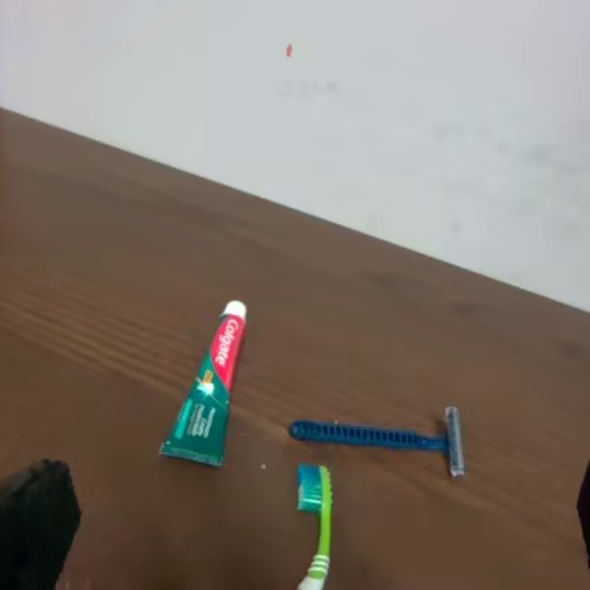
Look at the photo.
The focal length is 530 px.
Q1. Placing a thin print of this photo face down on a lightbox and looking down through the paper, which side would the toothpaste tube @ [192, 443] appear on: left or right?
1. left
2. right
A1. 2.

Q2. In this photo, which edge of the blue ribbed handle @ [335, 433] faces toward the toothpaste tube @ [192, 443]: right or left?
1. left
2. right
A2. 1.

